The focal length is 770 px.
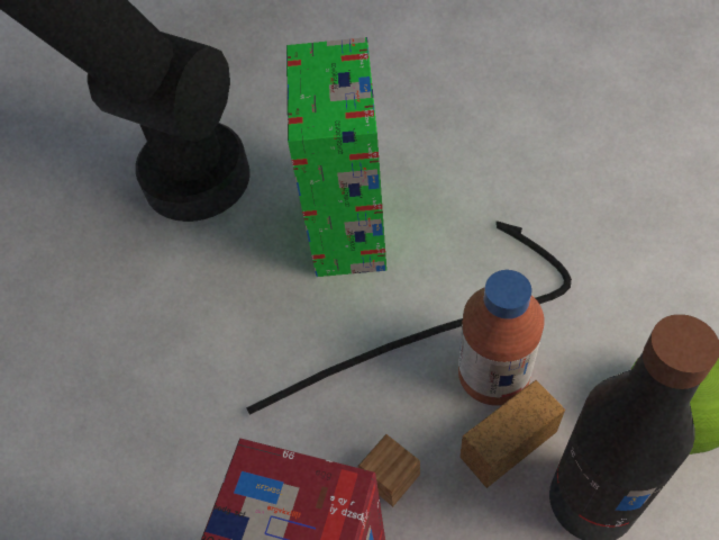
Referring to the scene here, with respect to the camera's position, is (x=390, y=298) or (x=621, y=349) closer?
(x=621, y=349)

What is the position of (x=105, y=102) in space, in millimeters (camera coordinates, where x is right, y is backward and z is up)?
(-204, -617, 133)

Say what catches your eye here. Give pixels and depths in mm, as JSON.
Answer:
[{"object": "bottle", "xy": [634, 432], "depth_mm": 396}, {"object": "box", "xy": [511, 433], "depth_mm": 527}, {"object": "cube", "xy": [391, 468], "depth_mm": 532}]

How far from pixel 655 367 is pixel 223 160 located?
1.488 feet

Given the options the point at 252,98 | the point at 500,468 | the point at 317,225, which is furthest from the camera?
the point at 252,98

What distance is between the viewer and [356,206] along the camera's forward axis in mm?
584

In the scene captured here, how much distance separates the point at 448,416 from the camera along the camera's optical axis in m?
0.583

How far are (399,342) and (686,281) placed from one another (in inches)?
9.58

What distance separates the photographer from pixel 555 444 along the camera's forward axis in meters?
0.565

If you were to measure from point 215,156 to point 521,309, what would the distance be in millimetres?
327

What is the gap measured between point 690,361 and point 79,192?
58.0cm

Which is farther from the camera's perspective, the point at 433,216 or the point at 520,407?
the point at 433,216

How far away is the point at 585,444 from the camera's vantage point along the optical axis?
1.414ft

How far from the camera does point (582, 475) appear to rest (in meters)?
0.454

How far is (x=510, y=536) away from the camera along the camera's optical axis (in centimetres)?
53.2

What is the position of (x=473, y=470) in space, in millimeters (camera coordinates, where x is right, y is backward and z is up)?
(82, -554, -144)

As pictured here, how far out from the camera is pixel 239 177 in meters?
0.697

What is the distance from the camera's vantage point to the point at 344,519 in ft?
1.157
